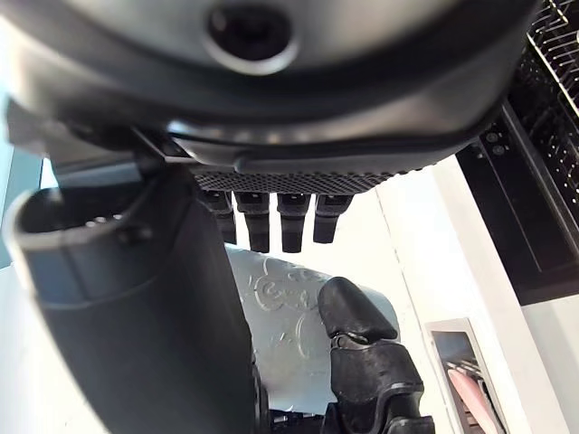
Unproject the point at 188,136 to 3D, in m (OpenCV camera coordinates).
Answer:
(-0.018, -0.016, 0.049)

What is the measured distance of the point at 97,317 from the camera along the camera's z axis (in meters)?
0.047

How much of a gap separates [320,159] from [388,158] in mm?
15

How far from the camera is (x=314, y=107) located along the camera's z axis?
0.155 ft

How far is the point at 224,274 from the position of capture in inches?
2.57

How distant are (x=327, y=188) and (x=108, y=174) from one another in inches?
2.45

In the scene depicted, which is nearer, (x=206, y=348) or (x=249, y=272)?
(x=206, y=348)

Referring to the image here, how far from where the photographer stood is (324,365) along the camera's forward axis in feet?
0.370

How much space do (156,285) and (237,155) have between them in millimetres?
29

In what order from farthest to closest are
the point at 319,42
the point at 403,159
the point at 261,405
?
the point at 261,405
the point at 403,159
the point at 319,42

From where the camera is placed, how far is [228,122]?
0.155 feet

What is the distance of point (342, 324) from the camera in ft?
0.370

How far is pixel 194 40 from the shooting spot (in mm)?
39

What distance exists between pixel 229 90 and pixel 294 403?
0.115m

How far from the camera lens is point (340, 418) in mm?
104

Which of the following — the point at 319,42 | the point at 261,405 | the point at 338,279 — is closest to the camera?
the point at 319,42

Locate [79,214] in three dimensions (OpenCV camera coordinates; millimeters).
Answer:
(-37, -2, 49)

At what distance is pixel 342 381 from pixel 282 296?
0.131 feet

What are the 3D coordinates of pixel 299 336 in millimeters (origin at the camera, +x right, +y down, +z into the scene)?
(5, 46, 115)

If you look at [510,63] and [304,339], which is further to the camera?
[304,339]

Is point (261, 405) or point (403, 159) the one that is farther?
point (261, 405)

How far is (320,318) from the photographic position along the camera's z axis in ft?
0.392

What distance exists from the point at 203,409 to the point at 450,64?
0.279 feet
